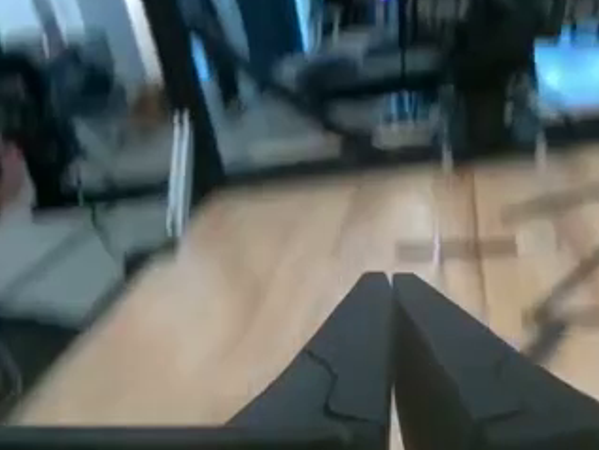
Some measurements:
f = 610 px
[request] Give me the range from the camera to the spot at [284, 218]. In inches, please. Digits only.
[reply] 26.9
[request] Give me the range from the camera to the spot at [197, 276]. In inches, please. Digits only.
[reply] 23.4
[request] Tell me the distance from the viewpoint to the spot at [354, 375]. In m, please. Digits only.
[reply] 0.068
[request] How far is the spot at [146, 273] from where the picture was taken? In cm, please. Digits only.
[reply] 63.3
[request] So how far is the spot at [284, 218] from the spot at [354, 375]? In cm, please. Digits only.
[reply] 61.7
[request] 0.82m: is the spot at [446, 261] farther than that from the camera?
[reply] No.
